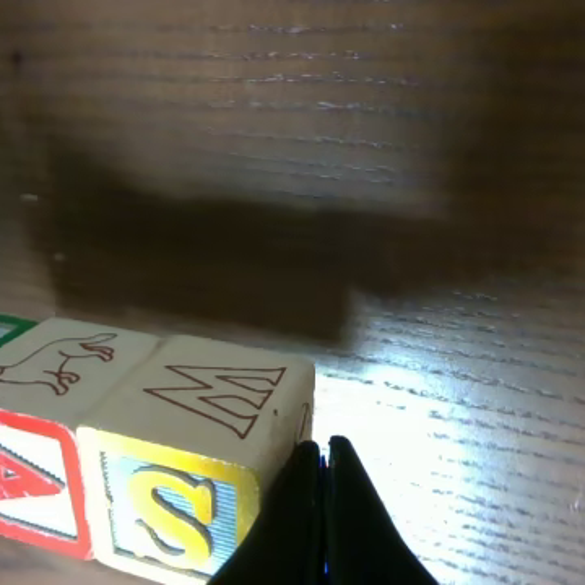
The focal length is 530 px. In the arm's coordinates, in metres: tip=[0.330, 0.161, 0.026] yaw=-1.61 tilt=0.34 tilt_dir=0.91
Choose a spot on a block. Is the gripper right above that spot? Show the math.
Block: at (187, 439)
Spot straight below the gripper: (353, 397)
Offset right in the picture ≈ -0.015 m
Offset up in the picture ≈ 0.015 m (measured parallel to the ground, though from here the point appears below the landing spot)
Picture right, in the arm's axes = (cos(yaw), sin(yaw)) = (cos(-1.61), sin(-1.61)) = (-0.039, -0.999)
Picture up, in the arm's axes = (-sin(yaw), cos(yaw)) = (0.999, -0.039)
Move = offset right × picture right + offset up × picture up = -0.015 × (-0.039, -0.999) + 0.015 × (0.999, -0.039) = (0.016, 0.014) m
Target = tip + move = (0.330, 0.161) + (0.016, 0.014) = (0.346, 0.175) m
Distance to move = √(0.016² + 0.014²) = 0.021 m
Lined up (within 0.02 m)? 0.021 ≥ 0.02, so no
